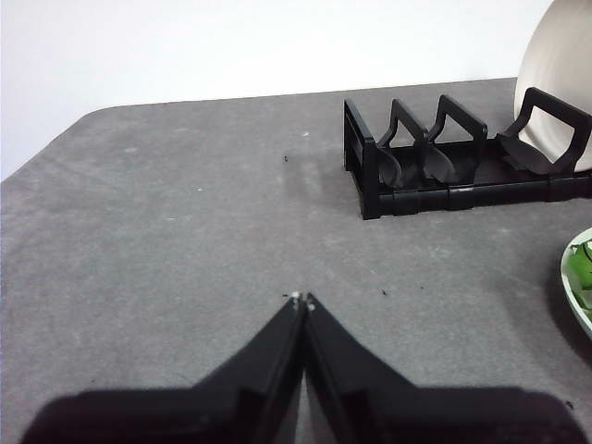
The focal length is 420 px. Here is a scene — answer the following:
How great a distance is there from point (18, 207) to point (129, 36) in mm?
372

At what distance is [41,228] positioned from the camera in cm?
41.6

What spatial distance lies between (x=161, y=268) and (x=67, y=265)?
0.084 m

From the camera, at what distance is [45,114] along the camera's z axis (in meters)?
0.739

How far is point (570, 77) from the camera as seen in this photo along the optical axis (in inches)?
17.44

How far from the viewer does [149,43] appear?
2.281 feet

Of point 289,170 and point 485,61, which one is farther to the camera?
point 485,61

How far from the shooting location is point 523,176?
0.427 metres

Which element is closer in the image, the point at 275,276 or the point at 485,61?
the point at 275,276

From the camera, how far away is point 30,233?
16.05 inches

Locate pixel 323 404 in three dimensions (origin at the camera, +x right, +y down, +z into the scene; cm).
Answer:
(0.4, 3.9, 9.1)

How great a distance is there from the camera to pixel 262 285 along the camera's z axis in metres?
0.325

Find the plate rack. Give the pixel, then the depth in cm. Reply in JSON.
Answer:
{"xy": [435, 177], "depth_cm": 42.3}

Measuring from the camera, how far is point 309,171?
0.487 m

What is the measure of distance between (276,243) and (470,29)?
583 millimetres

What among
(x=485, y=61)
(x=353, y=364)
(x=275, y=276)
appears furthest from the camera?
(x=485, y=61)

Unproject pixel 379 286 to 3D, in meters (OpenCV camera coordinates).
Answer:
(0.058, 0.048, 0.317)

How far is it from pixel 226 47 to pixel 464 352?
24.69 inches
